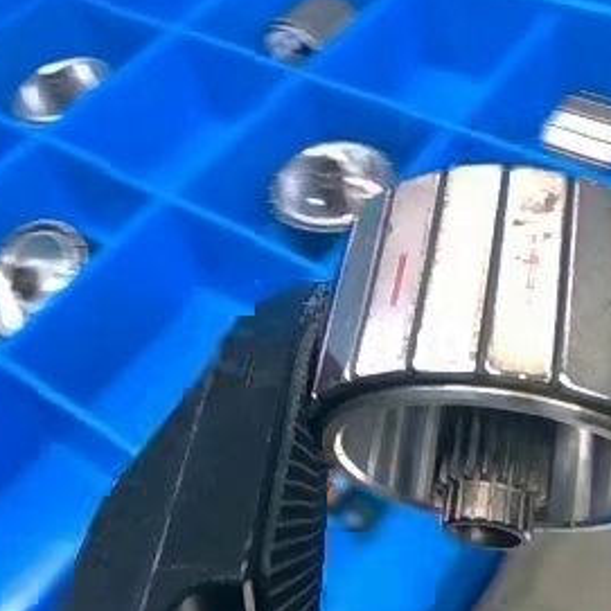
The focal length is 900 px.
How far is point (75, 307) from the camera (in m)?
0.23
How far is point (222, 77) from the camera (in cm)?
29.0
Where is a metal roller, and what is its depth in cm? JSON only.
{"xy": [506, 386], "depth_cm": 6.9}
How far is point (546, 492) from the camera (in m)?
0.09
